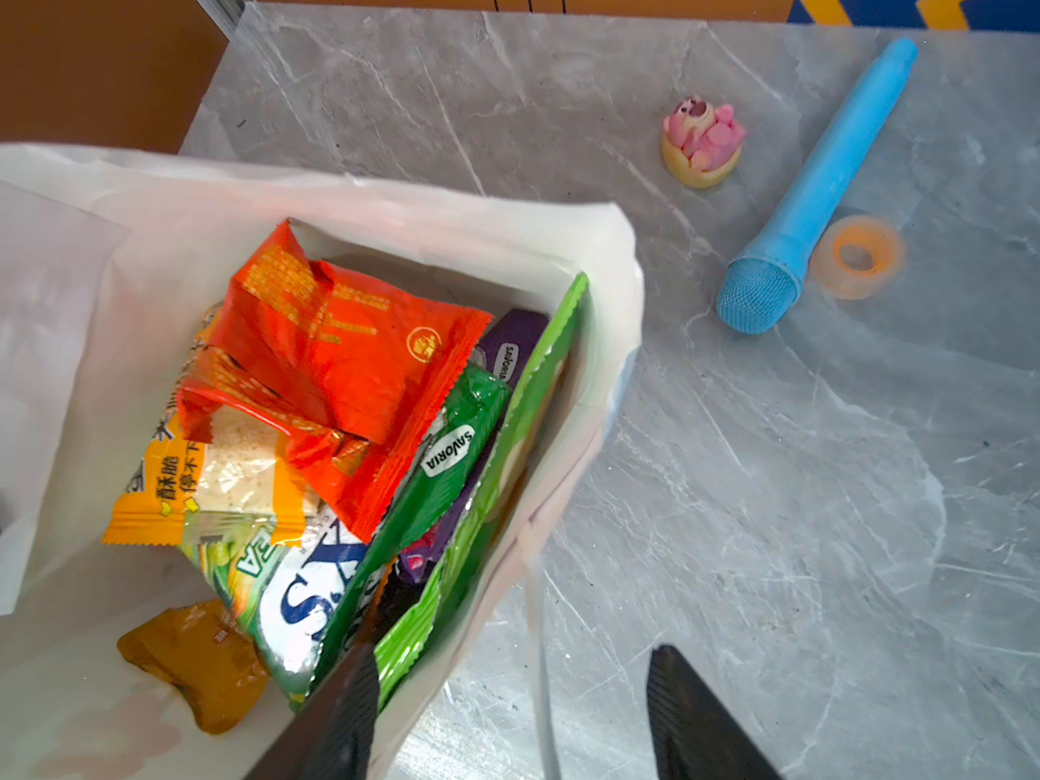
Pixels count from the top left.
Applying a synthetic depth-of-field filter focused right near the lens, which would lose less detail, the small orange packet near column 334, row 357 or the small pink toy near column 705, row 134? -> the small orange packet
To set a cup down as far from the small orange packet near column 334, row 357 as possible, which side of the image should it go on, left or right? -> right
If the small orange packet near column 334, row 357 were moved slightly rightward in the frame, would it get farther from the small pink toy near column 705, row 134 in the image? -> no
Hooking the small pink toy near column 705, row 134 and towing it leftward across the picture would take it which way, toward the centre or away from the centre? -> toward the centre
